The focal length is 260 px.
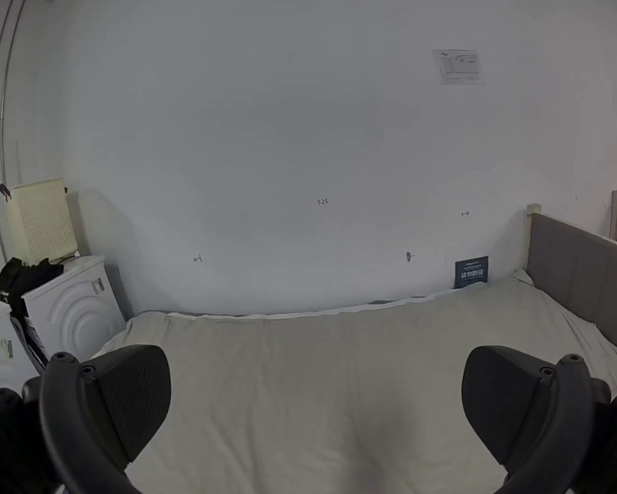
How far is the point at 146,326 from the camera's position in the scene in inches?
41.70

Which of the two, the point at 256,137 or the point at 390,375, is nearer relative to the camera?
the point at 390,375

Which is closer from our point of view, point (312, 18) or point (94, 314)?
point (312, 18)

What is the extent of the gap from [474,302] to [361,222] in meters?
0.574

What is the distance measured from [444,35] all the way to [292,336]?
1.385 metres

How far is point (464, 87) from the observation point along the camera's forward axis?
2.681 ft

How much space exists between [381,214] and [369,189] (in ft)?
0.377

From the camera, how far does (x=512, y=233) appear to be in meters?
0.974

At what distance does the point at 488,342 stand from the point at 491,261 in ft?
1.673

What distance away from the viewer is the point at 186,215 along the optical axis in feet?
3.749

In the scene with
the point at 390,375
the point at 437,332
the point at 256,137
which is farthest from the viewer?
the point at 256,137

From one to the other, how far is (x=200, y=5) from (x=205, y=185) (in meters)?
0.903

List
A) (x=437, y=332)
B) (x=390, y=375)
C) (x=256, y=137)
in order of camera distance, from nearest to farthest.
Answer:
(x=390, y=375) < (x=437, y=332) < (x=256, y=137)

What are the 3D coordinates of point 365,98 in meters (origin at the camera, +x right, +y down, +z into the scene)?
(0.226, -0.578, 0.893)

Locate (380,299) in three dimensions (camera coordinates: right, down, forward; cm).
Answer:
(32.6, 24.2, 114.5)

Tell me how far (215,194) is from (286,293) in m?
0.550

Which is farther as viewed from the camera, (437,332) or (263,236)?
(263,236)

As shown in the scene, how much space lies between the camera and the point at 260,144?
39.34 inches

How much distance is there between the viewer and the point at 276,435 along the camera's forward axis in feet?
1.780

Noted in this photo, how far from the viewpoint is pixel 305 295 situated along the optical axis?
118.1cm

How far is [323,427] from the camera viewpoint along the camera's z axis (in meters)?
0.551

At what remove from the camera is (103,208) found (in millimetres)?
1210

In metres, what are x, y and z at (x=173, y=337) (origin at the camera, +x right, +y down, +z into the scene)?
(-0.576, 0.398, 0.992)
